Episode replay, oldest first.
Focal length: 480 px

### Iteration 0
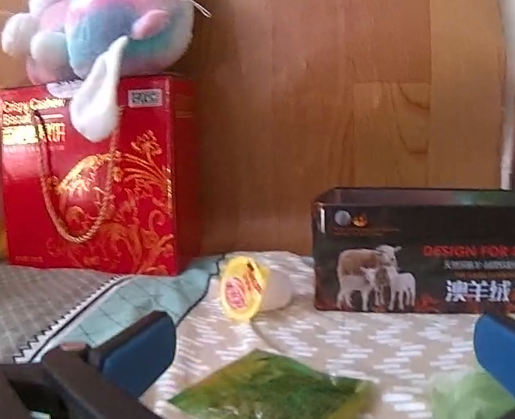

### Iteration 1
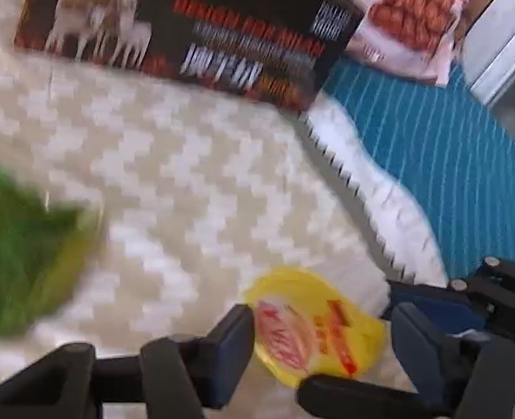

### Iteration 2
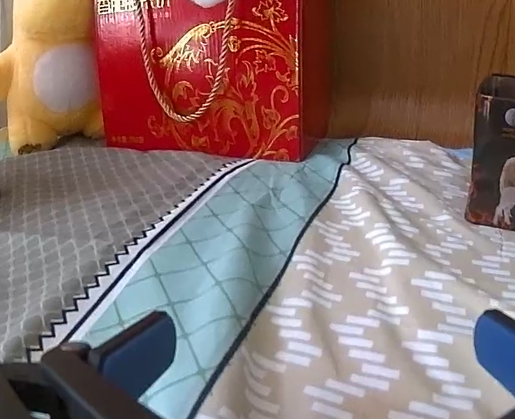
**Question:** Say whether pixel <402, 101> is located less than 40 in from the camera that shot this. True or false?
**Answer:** true

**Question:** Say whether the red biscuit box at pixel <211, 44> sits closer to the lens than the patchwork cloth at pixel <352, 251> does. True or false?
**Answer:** false

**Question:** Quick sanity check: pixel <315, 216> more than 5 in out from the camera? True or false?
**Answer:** true

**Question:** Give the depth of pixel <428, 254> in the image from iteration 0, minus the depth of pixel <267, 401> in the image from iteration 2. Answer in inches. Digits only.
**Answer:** 6.2

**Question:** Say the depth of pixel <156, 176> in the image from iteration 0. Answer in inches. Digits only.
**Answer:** 17.8

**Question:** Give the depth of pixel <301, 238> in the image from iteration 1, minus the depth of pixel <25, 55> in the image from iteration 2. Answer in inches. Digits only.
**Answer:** -7.7

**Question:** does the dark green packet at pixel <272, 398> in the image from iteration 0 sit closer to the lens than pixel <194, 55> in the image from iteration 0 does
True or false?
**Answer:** true

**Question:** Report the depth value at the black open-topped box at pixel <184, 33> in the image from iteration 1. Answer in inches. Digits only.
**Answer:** 10.1

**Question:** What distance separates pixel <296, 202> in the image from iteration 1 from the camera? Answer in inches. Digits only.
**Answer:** 9.8

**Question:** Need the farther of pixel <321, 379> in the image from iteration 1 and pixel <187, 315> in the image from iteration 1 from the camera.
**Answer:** pixel <187, 315> in the image from iteration 1

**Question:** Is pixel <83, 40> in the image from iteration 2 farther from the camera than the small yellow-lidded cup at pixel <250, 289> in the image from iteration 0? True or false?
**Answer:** true

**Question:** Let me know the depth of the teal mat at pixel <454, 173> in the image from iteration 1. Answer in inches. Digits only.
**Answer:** 14.4

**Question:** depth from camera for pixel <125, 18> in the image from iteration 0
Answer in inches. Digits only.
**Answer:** 15.6

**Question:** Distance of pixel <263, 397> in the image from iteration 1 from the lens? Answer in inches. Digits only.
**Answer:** 6.4

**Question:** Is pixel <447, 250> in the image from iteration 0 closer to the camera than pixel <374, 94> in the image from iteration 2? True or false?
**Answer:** true

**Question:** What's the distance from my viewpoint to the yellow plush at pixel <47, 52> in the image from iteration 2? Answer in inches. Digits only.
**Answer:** 16.8

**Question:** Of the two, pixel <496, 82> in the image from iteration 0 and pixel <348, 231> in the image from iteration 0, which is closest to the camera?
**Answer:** pixel <348, 231> in the image from iteration 0

